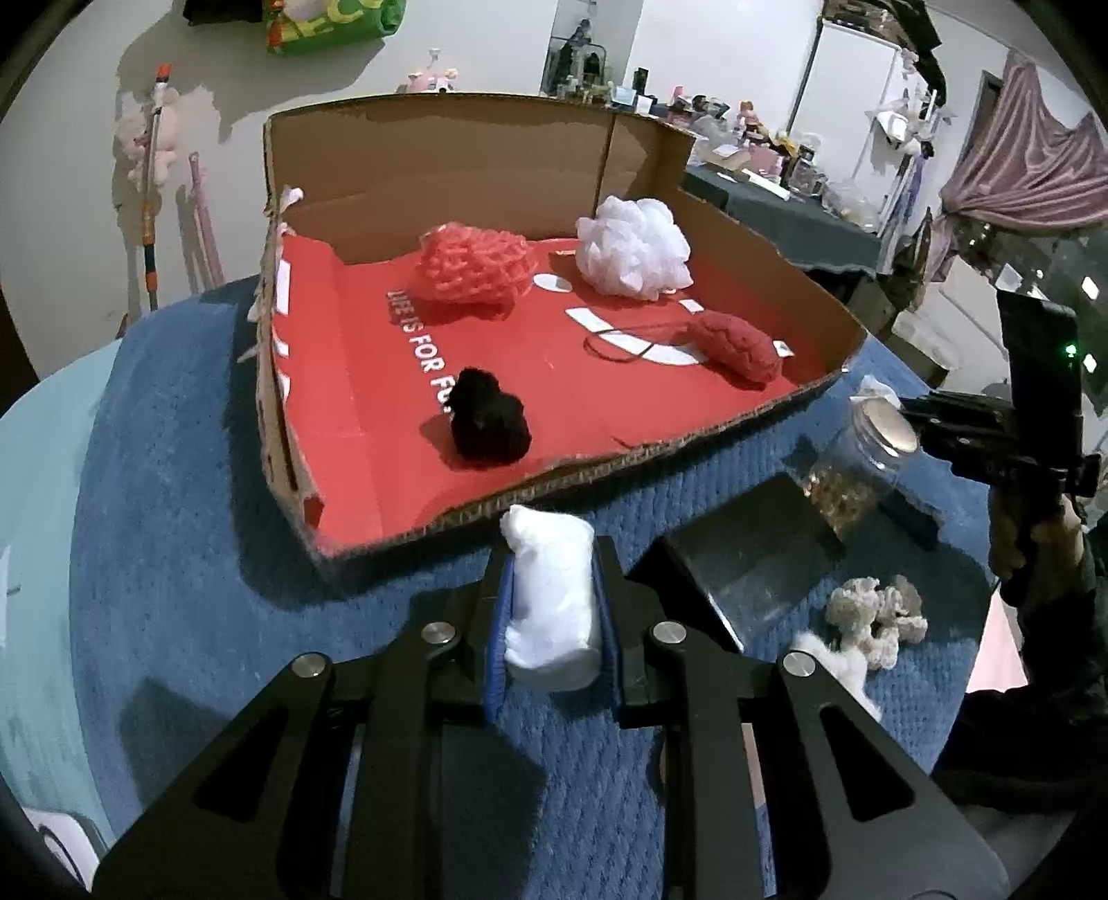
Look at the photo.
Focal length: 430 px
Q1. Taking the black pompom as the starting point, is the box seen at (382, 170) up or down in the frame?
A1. up

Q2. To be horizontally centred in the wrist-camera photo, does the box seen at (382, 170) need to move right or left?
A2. right

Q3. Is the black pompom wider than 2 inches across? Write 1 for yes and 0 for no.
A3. 0

